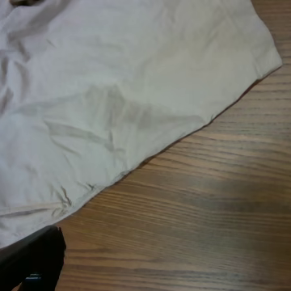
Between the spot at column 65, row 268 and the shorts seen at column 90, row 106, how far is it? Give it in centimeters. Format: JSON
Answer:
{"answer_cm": 23.0}
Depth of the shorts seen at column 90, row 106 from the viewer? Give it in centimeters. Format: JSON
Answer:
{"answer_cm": 37.5}
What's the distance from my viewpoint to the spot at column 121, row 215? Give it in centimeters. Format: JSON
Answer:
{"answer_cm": 35.4}
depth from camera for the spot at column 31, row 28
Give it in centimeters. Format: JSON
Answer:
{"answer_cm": 41.7}
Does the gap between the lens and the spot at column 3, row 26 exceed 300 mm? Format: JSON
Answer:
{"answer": true}
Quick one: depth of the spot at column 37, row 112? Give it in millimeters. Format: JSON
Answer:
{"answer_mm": 409}
